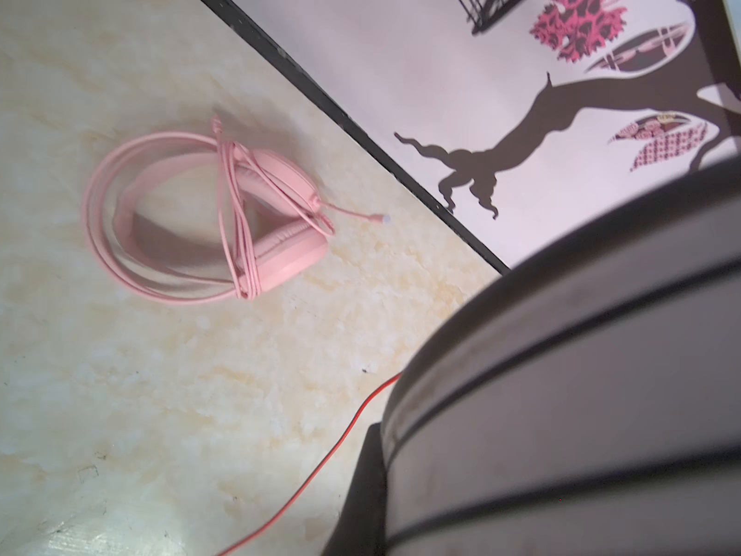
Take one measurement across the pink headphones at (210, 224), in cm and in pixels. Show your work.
Real size ≈ 22.3 cm
Edges: (101, 162), (295, 274)
Size in pixels = sqrt((295 - 101)^2 + (274 - 162)^2) = 224 px
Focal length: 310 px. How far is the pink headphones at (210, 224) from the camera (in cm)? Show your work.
Distance = focal length * real size / size in pixels = 310 * 22.3 / 224 = 30.9 cm
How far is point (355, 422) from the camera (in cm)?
45.9
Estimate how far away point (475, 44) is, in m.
0.36
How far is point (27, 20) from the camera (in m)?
0.30
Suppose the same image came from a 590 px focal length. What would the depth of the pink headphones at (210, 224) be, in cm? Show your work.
Distance = focal length * real size / size in pixels = 590 * 22.3 / 224 = 58.7 cm
